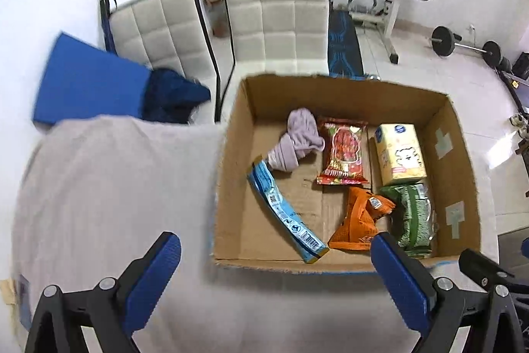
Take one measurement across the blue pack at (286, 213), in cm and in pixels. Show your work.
Actual size ≈ 15.2 cm
Opposite edges: (252, 167), (319, 258)
Size in the image = sqrt((319 - 252)^2 + (258 - 167)^2) = 113 px
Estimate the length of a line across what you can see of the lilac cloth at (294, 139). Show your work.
Actual size ≈ 8.5 cm
Opposite edges: (267, 157), (316, 125)
Size in the image = sqrt((316 - 267)^2 + (157 - 125)^2) = 59 px
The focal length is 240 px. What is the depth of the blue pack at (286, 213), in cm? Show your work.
Distance = focal length * actual size / size in the image = 240 * 15.2 / 113 = 32.3 cm
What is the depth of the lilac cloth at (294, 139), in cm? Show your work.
Distance = focal length * actual size / size in the image = 240 * 8.5 / 59 = 34.6 cm
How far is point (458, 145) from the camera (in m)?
0.257
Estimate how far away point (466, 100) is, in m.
1.242
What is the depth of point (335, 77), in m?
0.294
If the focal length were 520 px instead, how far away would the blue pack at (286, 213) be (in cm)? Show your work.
Distance = focal length * actual size / size in the image = 520 * 15.2 / 113 = 69.9 cm
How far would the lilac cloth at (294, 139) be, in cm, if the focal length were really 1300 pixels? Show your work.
Distance = focal length * actual size / size in the image = 1300 * 8.5 / 59 = 187.3 cm
